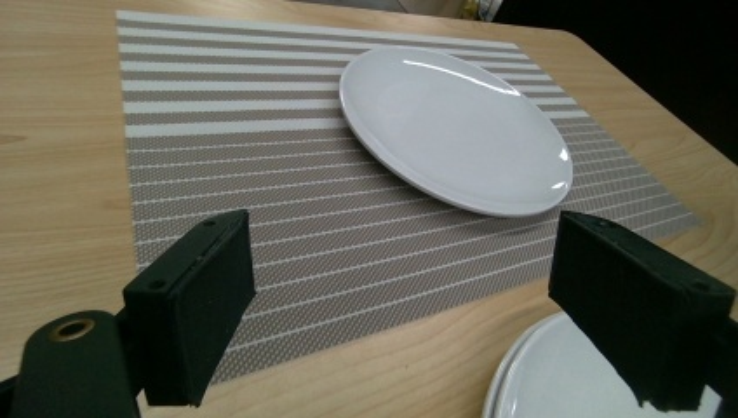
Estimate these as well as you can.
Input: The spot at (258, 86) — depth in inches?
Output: 11.3 inches
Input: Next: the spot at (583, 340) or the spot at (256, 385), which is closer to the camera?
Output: the spot at (256, 385)
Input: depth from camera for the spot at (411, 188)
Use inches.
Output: 10.4 inches
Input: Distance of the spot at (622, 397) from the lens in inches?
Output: 8.0 inches
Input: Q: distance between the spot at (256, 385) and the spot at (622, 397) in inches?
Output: 7.5 inches
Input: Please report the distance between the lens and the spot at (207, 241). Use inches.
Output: 3.0 inches
